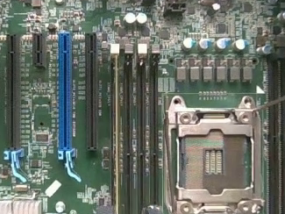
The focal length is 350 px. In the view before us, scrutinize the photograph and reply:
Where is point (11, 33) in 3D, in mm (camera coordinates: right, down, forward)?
(-105, -59, 267)

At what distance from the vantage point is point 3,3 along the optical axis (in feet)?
0.873

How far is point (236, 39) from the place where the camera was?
284mm

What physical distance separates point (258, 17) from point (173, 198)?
161mm

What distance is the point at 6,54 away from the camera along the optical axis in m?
0.265

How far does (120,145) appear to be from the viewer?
273 millimetres

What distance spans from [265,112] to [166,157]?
87 mm

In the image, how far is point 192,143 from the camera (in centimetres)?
27.7

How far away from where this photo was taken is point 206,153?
0.916 ft

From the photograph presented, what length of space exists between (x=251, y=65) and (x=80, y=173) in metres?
0.161

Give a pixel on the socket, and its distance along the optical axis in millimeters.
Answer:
(215,159), 280 millimeters

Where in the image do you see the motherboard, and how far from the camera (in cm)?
(42,116), 26.9 cm

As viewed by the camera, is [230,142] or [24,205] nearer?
[24,205]

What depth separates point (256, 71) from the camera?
0.937ft

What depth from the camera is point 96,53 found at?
268 mm

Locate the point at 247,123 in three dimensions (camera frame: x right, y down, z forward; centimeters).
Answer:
(8.2, 1.3, 27.9)
